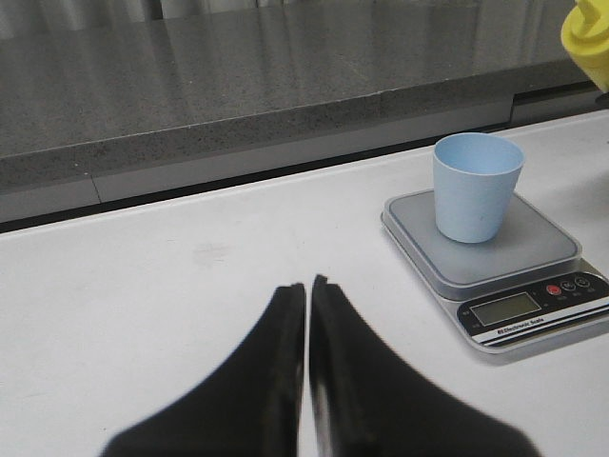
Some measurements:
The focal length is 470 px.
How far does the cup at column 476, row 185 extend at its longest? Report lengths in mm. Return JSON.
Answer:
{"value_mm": 101}
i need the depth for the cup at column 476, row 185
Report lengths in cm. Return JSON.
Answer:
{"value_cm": 38.7}
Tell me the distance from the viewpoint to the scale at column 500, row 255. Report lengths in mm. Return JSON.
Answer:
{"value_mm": 422}
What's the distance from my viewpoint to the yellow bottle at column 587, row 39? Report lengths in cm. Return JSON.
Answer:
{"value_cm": 39.1}
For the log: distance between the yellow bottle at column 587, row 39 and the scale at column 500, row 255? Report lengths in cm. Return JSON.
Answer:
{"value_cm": 19.5}
